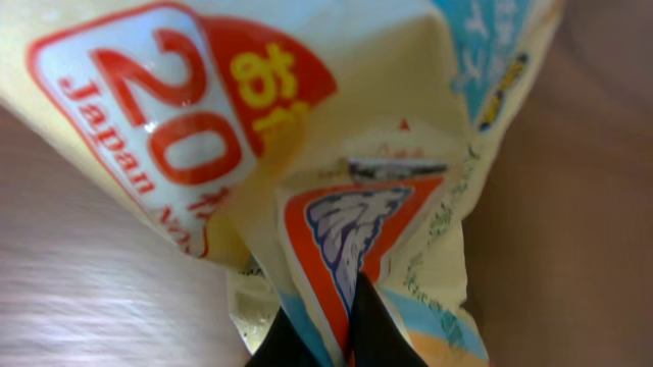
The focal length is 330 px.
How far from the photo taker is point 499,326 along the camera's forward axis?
0.622ft

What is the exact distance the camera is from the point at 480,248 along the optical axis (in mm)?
171

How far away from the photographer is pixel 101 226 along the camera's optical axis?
0.353 feet

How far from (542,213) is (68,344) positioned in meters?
0.223

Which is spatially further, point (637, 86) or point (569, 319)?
point (569, 319)

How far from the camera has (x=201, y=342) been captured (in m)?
0.127

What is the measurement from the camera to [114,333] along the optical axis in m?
0.115

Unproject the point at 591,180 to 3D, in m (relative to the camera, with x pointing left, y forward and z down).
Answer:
(-0.158, 0.193, 0.000)

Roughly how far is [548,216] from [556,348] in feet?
0.323

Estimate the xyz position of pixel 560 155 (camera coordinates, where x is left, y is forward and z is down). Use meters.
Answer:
(-0.129, 0.179, -0.014)

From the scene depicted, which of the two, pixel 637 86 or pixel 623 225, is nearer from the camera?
pixel 637 86

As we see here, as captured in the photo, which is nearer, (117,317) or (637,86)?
(117,317)

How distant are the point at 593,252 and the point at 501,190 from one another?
0.099m

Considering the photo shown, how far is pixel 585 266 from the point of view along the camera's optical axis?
208 mm

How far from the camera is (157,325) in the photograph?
0.393ft

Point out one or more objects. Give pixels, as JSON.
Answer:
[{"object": "packet", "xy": [305, 133]}]

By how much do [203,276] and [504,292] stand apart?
6.36 inches

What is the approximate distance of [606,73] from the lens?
0.178 m
